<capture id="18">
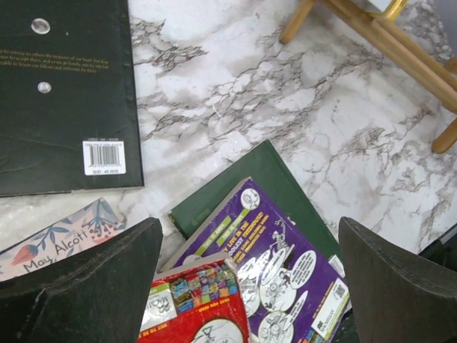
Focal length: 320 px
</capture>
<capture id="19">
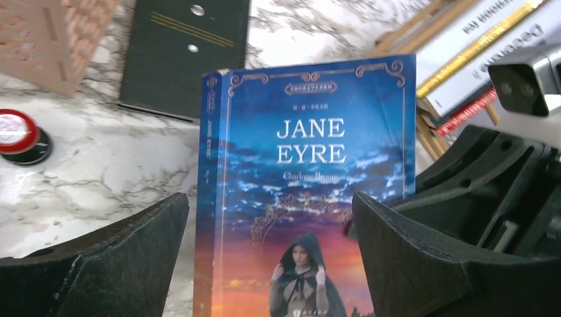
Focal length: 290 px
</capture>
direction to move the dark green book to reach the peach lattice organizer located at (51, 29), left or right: left
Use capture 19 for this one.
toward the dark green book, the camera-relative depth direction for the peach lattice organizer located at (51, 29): farther
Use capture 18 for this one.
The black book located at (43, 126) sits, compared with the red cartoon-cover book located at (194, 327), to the left in the photo.
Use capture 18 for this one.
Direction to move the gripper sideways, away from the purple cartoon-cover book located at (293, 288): left.
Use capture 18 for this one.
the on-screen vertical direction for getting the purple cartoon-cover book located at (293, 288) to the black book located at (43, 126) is up
